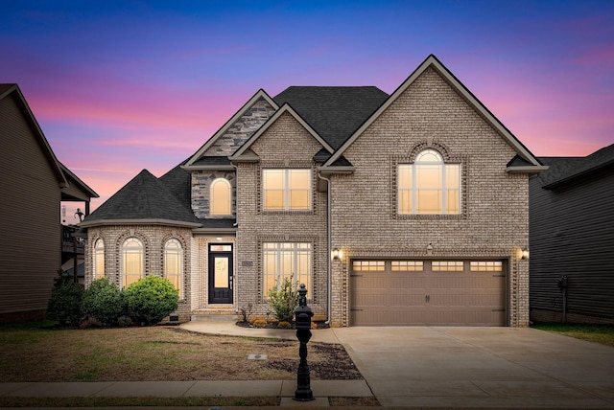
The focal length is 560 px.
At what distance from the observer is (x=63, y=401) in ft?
30.0

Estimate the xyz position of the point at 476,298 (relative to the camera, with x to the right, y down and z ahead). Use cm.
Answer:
(621, 343, 2058)

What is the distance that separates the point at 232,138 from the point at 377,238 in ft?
27.9

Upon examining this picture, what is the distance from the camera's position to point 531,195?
2923 cm

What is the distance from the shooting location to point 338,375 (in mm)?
11078

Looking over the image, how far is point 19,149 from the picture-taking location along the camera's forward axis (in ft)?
81.5

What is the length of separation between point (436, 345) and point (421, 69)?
10167mm

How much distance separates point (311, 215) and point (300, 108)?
5.88m

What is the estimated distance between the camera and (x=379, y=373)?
1145 cm

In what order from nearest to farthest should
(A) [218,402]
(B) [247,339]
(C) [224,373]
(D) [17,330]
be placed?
1. (A) [218,402]
2. (C) [224,373]
3. (B) [247,339]
4. (D) [17,330]

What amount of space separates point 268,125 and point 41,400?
15.2m

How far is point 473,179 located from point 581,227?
7328 millimetres

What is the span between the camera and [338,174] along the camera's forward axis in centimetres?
2056

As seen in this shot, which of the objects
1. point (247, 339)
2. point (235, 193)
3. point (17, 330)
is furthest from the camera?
point (235, 193)

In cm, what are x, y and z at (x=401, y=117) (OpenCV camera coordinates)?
(346, -322, 2056)

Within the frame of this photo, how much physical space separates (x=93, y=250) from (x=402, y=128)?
13007 millimetres

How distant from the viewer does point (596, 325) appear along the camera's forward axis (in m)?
22.5

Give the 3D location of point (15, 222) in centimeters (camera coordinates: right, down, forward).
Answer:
(-1264, 77, 2436)

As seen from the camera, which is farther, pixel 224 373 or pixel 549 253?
pixel 549 253

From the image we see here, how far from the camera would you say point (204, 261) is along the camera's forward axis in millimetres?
23891

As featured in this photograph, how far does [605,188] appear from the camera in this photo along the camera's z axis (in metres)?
22.5

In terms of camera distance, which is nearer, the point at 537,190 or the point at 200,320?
the point at 200,320

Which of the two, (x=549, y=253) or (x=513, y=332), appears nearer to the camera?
(x=513, y=332)
